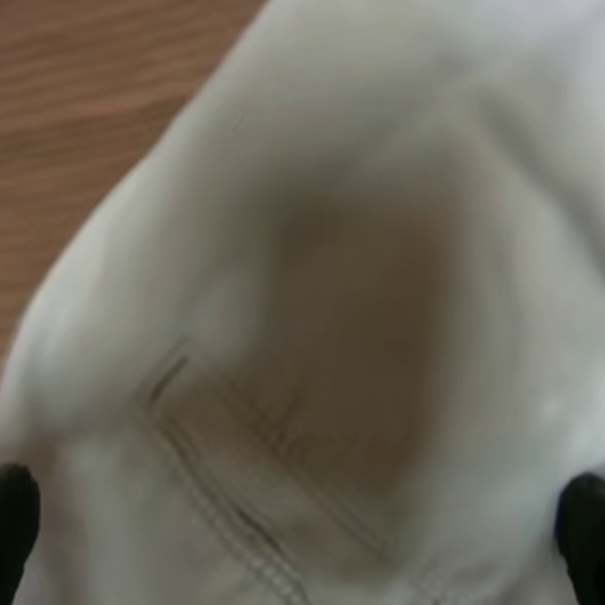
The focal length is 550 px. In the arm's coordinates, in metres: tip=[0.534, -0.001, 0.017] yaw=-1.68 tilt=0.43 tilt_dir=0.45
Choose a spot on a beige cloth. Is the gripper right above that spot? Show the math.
Beige cloth: pixel (445, 283)
Going straight down, the gripper lands at: (320, 458)
Offset right in the image ≈ 0.024 m
Offset up in the image ≈ 0.037 m
Image right, in the arm's axes = (cos(yaw), sin(yaw)) = (cos(-1.68), sin(-1.68)) = (-0.109, -0.994)
Image up, in the arm's axes = (-sin(yaw), cos(yaw)) = (0.994, -0.109)
Move = offset right × image right + offset up × image up = 0.024 × (-0.109, -0.994) + 0.037 × (0.994, -0.109) = (0.034, -0.028) m
Target = tip + move = (0.534, -0.001) + (0.034, -0.028) = (0.568, -0.029) m
Length of the move = √(0.034² + (-0.028)²) = 0.044 m
Lined up (within 0.02 m)? 0.044 ≥ 0.02, so no
